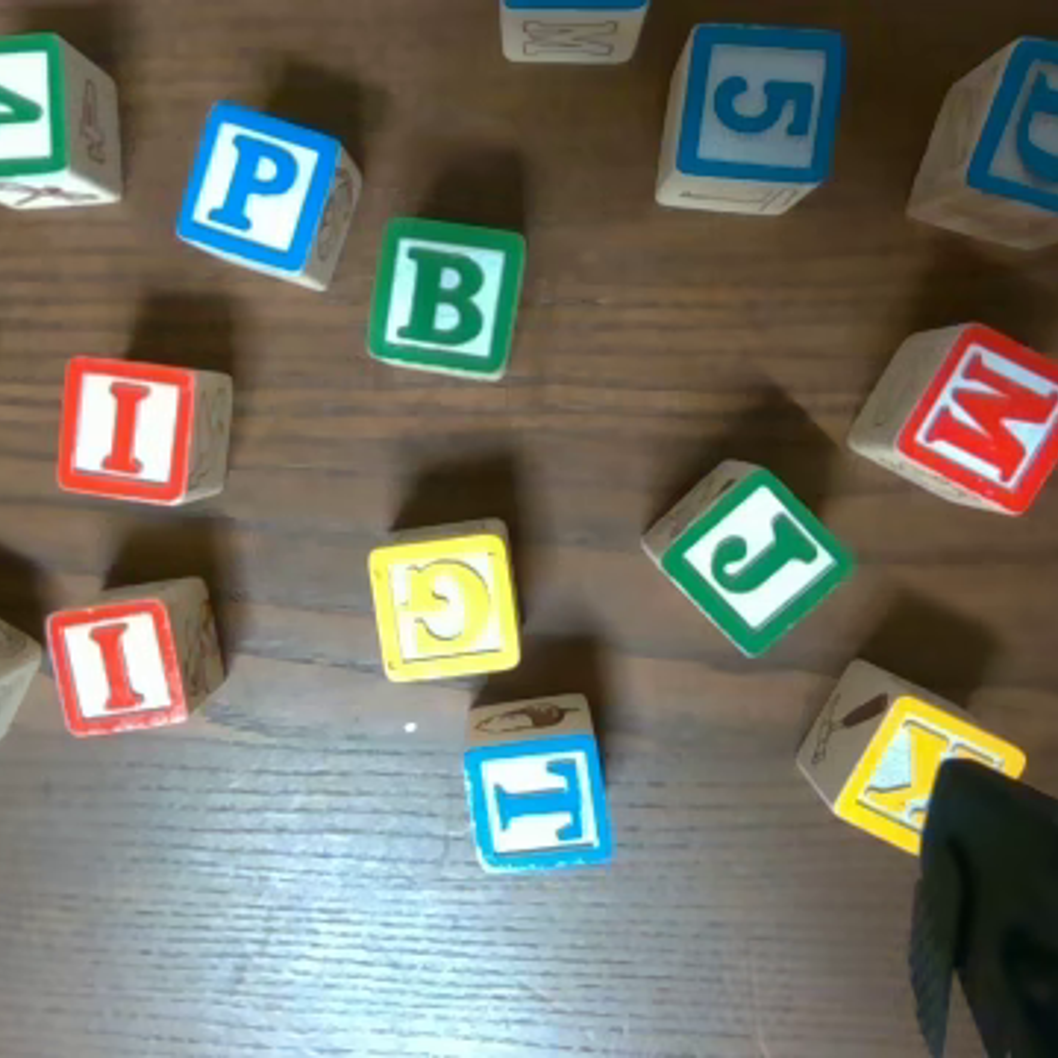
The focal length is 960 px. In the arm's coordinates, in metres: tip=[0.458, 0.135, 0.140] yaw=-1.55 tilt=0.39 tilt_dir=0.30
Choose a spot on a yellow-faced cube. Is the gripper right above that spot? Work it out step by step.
Yellow-faced cube: at (439, 568)
Where the gripper would land: (470, 654)
Offset right in the image ≈ -0.007 m
Offset up in the image ≈ 0.019 m
Image right, in the arm's axes = (cos(yaw), sin(yaw)) = (cos(-1.55), sin(-1.55)) = (0.021, -1.000)
Image up, in the arm's axes = (-sin(yaw), cos(yaw)) = (1.000, 0.021)
Move = offset right × image right + offset up × image up = -0.007 × (0.021, -1.000) + 0.019 × (1.000, 0.021) = (0.019, 0.007) m
Target = tip + move = (0.458, 0.135) + (0.019, 0.007) = (0.477, 0.142) m
Length of the move = √(0.019² + 0.007²) = 0.02025 m
Lined up (within 0.02 m)? 0.02025 ≥ 0.02, so no
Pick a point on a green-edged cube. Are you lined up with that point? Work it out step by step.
Green-edged cube: at (448, 298)
Where the gripper would land: (470, 654)
Offset right in the image ≈ -0.004 m
Offset up in the image ≈ 0.076 m
Image right, in the arm's axes = (cos(yaw), sin(yaw)) = (cos(-1.55), sin(-1.55)) = (0.021, -1.000)
Image up, in the arm's axes = (-sin(yaw), cos(yaw)) = (1.000, 0.021)
Move = offset right × image right + offset up × image up = -0.004 × (0.021, -1.000) + 0.076 × (1.000, 0.021) = (0.076, 0.006) m
Target = tip + move = (0.458, 0.135) + (0.076, 0.006) = (0.534, 0.141) m
Length of the move = √(0.076² + 0.006²) = 0.076 m
Lined up (within 0.02 m)? 0.076 ≥ 0.02, so no
